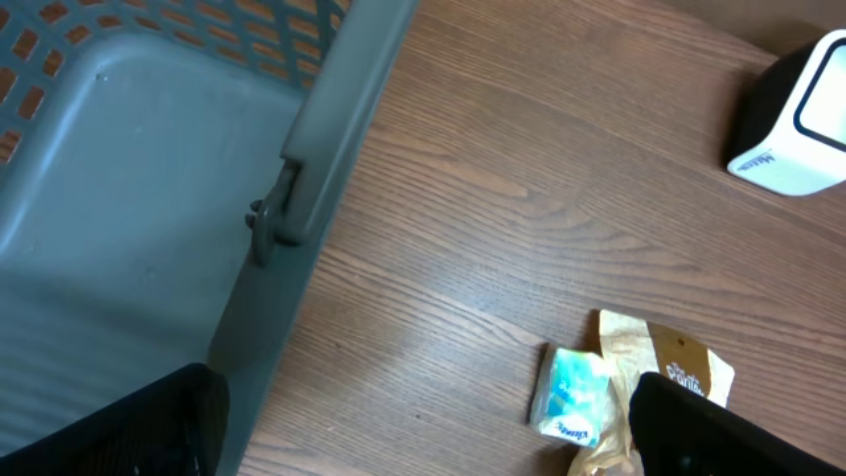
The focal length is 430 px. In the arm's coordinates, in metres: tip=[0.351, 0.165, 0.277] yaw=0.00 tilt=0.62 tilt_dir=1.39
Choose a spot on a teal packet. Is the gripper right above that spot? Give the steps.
Teal packet: pixel (571, 389)
Where the gripper would land: (381, 329)
Gap right in the picture ≈ 0.156 m
Gap up in the picture ≈ -0.048 m
Picture right, in the arm's axes = (cos(yaw), sin(yaw)) = (cos(0.00), sin(0.00)) = (1.000, 0.000)
Picture up, in the arm's axes = (-sin(yaw), cos(yaw)) = (0.000, 1.000)
Move = gap right × picture right + gap up × picture up = 0.156 × (1.000, 0.000) + (-0.048) × (0.000, 1.000) = (0.156, -0.048) m
Goal = tip + move = (0.351, 0.165) + (0.156, -0.048) = (0.507, 0.117) m
Distance to move = √(0.156² + (-0.048)²) = 0.163 m
Lined up (within 0.02 m)? 0.163 ≥ 0.02, so no
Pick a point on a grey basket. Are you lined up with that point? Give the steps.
Grey basket: pixel (163, 91)
Where the gripper would land: (381, 329)
Gap right in the picture ≈ -0.183 m
Gap up in the picture ≈ 0.190 m
Picture right, in the arm's axes = (cos(yaw), sin(yaw)) = (cos(0.00), sin(0.00)) = (1.000, 0.000)
Picture up, in the arm's axes = (-sin(yaw), cos(yaw)) = (0.000, 1.000)
Move = gap right × picture right + gap up × picture up = -0.183 × (1.000, 0.000) + 0.190 × (0.000, 1.000) = (-0.183, 0.190) m
Goal = tip + move = (0.351, 0.165) + (-0.183, 0.190) = (0.168, 0.355) m
Distance to move = √((-0.183)² + 0.190²) = 0.264 m
Lined up (within 0.02 m)? 0.264 ≥ 0.02, so no
